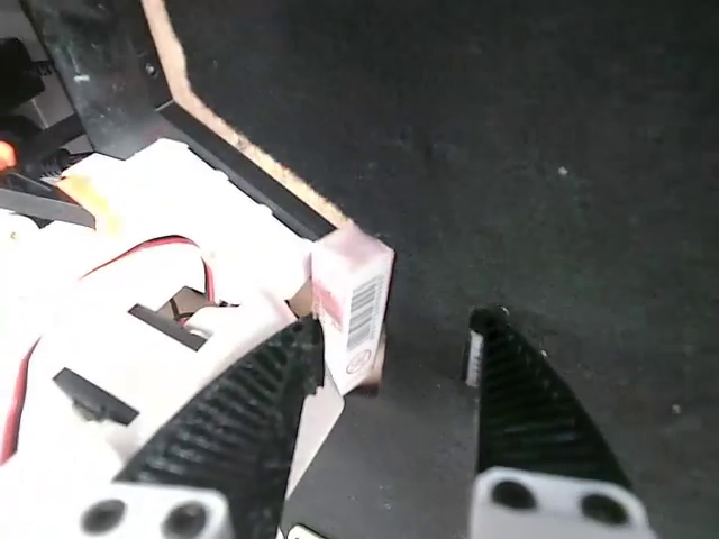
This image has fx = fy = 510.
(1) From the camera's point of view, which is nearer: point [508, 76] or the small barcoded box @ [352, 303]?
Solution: The nearer one is point [508, 76].
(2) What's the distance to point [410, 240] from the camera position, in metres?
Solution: I'd say 0.129 m.
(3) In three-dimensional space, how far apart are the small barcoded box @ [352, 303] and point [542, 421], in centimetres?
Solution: I'd say 5.7 cm.
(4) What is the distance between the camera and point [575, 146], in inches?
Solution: Around 3.7 in.
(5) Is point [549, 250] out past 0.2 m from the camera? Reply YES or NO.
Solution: NO
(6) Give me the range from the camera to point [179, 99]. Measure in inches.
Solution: About 5.5 in from the camera.
